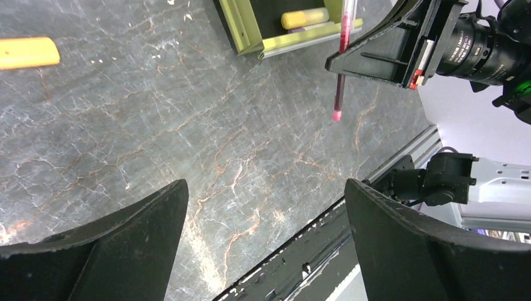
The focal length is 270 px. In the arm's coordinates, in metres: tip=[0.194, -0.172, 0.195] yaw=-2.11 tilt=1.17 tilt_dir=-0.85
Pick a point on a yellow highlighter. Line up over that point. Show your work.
Yellow highlighter: at (26, 51)
Spot straight below the gripper: (167, 194)
Gap right in the image ≈ -0.131 m
Gap up in the image ≈ 0.117 m
Image right, in the arm's axes = (cos(yaw), sin(yaw)) = (cos(-2.11), sin(-2.11)) = (-0.513, -0.858)
Image up, in the arm's axes = (-sin(yaw), cos(yaw)) = (0.858, -0.513)
Move = gap right · image right + gap up · image up = -0.131 · (-0.513, -0.858) + 0.117 · (0.858, -0.513) = (0.168, 0.052) m
Goal = tip + move = (0.194, -0.172) + (0.168, 0.052) = (0.362, -0.120) m
Length of the move = √(0.168² + 0.052²) = 0.176 m
Lined up before moving (within 0.02 m)? 0.176 ≥ 0.02, so no
